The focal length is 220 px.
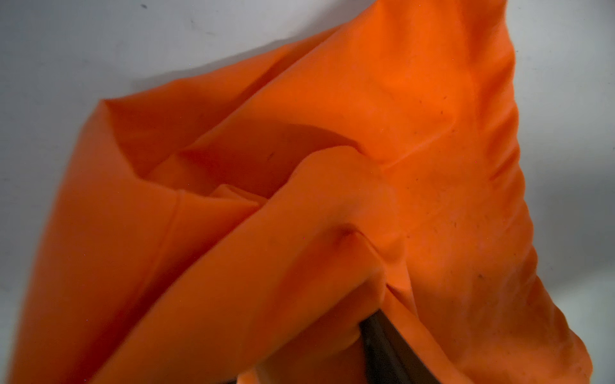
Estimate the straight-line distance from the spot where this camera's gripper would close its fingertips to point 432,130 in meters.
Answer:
0.111

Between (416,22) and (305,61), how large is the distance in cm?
6.7

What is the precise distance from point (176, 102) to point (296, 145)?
49mm

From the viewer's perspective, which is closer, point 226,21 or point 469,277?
point 226,21

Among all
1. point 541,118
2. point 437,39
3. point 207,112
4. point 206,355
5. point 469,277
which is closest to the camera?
point 206,355

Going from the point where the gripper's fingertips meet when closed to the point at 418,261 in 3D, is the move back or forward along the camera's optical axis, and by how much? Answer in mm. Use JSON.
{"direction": "forward", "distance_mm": 33}

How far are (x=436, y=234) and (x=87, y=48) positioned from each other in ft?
0.595

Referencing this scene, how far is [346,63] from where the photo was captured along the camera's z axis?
0.315ft

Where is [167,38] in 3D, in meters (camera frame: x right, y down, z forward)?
(-0.052, -0.054, 0.082)

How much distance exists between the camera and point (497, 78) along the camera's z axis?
133 millimetres

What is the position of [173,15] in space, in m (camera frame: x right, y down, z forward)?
(-0.050, -0.062, 0.082)

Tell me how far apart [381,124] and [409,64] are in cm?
3.5

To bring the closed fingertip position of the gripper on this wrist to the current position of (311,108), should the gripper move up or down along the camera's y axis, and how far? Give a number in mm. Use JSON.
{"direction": "up", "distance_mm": 83}

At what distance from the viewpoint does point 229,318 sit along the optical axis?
2.62 inches

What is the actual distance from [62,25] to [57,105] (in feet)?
0.083

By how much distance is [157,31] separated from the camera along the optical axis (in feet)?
0.266

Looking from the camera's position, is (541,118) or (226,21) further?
(541,118)

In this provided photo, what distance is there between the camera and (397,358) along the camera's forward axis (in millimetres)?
62

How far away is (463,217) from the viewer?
13.7cm

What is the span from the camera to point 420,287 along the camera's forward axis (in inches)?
5.18

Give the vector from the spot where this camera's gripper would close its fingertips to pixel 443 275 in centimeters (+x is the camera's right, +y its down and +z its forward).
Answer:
(8.8, 0.1, 4.1)

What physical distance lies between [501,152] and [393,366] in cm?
15.2

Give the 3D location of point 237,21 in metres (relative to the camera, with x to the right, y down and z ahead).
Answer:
(-0.028, -0.065, 0.089)

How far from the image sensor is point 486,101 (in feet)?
0.446

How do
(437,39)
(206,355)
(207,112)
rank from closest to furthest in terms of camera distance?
(206,355) → (207,112) → (437,39)

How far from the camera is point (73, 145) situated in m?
0.077
